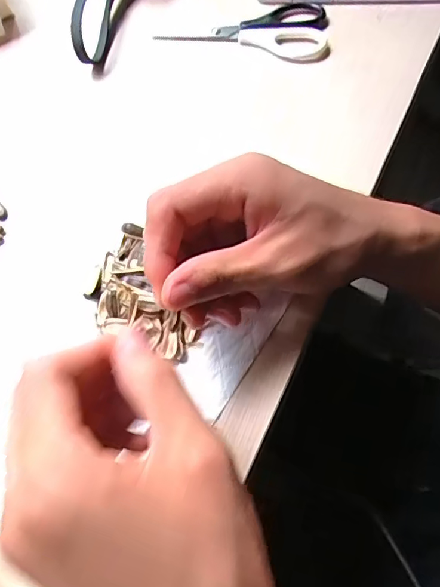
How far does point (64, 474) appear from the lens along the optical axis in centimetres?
13.7

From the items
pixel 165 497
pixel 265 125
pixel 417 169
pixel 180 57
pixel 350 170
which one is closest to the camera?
pixel 165 497

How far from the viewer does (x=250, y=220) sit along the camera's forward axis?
0.687 ft

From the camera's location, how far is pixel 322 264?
212 mm

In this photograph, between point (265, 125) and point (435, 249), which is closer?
point (435, 249)

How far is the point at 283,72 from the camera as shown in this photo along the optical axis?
355 mm

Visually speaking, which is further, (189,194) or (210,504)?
(189,194)

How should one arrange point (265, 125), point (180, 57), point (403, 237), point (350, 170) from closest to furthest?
point (403, 237) < point (180, 57) < point (265, 125) < point (350, 170)

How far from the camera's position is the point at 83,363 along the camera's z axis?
168mm

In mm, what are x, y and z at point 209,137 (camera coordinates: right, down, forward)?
(-9, -147, 439)

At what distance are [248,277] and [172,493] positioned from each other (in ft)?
0.322

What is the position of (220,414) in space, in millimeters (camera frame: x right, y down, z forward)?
(0, 62, 241)

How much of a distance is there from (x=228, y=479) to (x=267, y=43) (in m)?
0.318

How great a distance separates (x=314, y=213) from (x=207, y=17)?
0.881 feet

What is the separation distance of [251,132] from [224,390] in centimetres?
27.6

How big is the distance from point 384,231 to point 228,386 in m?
0.111

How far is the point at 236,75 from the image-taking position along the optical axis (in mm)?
375

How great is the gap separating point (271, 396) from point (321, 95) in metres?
0.258

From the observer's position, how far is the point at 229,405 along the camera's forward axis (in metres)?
0.242

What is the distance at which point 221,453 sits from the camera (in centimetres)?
15.1

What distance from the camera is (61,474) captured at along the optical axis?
0.137 metres

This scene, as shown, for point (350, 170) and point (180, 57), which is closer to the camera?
point (180, 57)

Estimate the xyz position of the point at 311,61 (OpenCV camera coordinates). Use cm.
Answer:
(6.8, -17.1, 34.2)
